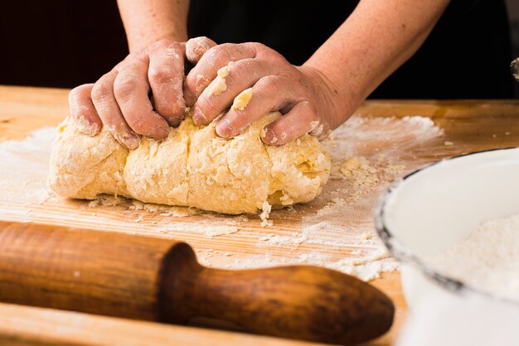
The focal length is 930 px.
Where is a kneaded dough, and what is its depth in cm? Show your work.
Pixel: (191, 169)
Opposite edges: (51, 164), (327, 171)
Size in pixels = sqrt((327 - 51)^2 + (171 - 164)^2) = 276 px
True size ≈ 23.5 cm
Depth = focal length * true size / size in pixels = 930 * 23.5 / 276 = 79.2 cm
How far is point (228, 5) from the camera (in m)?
1.063
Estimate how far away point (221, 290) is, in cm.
61.2
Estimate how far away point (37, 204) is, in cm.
82.7
